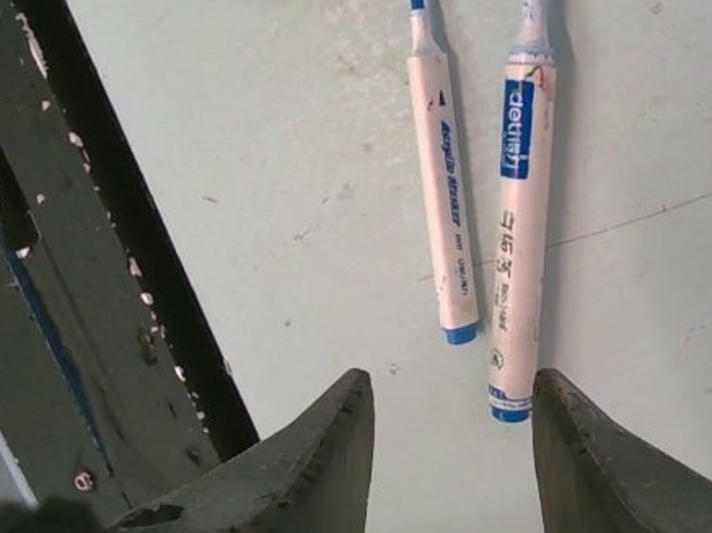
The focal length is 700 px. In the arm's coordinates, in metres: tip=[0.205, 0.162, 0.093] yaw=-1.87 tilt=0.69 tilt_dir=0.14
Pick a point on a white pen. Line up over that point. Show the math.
White pen: at (527, 118)
Where the gripper would land: (532, 296)
Gap right in the picture ≈ -0.002 m
Gap up in the picture ≈ 0.053 m
Picture right, in the arm's axes = (cos(yaw), sin(yaw)) = (cos(-1.87), sin(-1.87)) = (-0.295, -0.956)
Picture up, in the arm's axes = (-sin(yaw), cos(yaw)) = (0.956, -0.295)
Move = gap right × picture right + gap up × picture up = -0.002 × (-0.295, -0.956) + 0.053 × (0.956, -0.295) = (0.051, -0.014) m
New position = tip + move = (0.205, 0.162) + (0.051, -0.014) = (0.256, 0.148) m
Distance to move = √(0.051² + (-0.014)²) = 0.053 m
Already lined up (within 0.02 m)? 0.053 ≥ 0.02, so no
